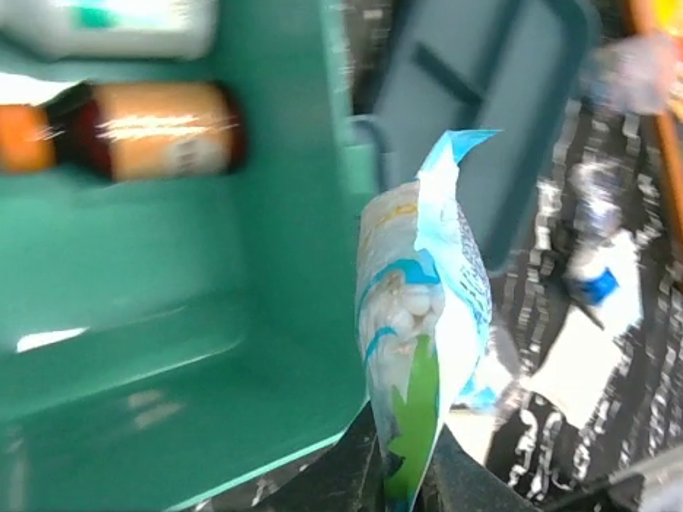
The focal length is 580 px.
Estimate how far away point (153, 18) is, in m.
0.236
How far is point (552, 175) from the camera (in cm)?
48.3
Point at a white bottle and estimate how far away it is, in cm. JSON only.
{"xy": [62, 18], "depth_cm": 21.8}
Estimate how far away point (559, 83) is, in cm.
44.5
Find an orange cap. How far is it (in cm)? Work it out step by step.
Pixel: (16, 127)
Edges: (13, 106), (26, 171)
Apparent span = √((26 - 13)² + (171 - 106)²) = 66 px
Physical span ≈ 2.5 cm
Distance = focal length · physical span / apparent span = 580 · 2.5 / 66 = 22.0 cm
